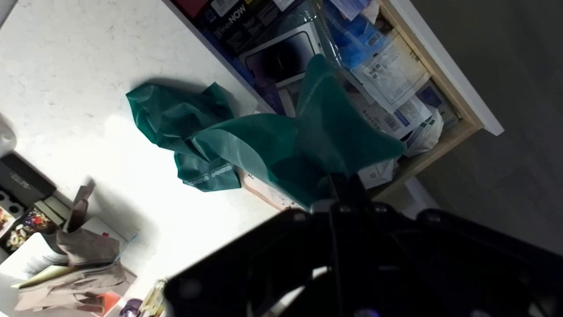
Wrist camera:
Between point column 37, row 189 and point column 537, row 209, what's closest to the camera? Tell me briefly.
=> The closer one is point column 37, row 189.
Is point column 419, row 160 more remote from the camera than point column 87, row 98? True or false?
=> true
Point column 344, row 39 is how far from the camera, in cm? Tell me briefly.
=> Maybe 68.8 centimetres.
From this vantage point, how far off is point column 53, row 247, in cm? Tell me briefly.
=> Its depth is about 63.7 centimetres.
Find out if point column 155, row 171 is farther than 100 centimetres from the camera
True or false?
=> false
